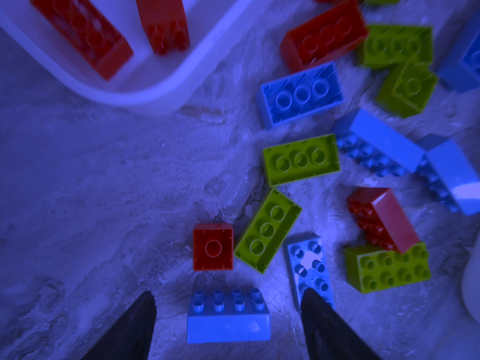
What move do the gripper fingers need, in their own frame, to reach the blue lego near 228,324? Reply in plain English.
The blue lego near 228,324 is 0.2 centimetres to the right, 6.9 centimetres down and 3.2 centimetres forward.
